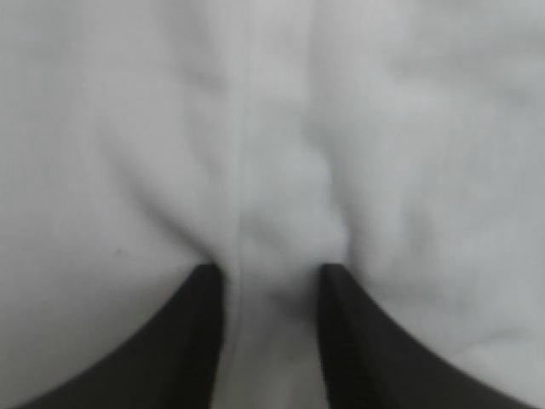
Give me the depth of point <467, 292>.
117 mm

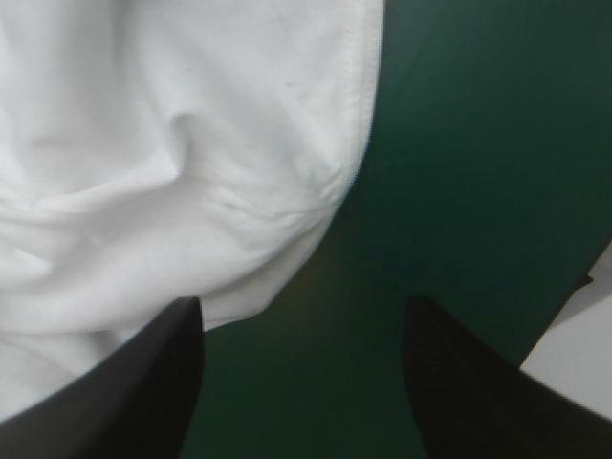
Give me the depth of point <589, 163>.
168 mm

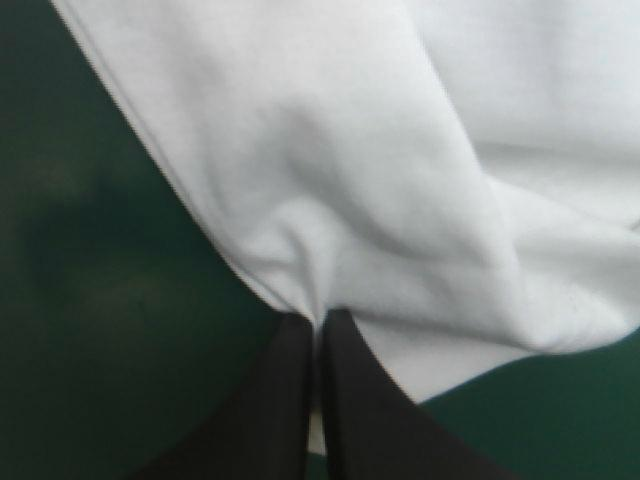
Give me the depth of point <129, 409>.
118 mm

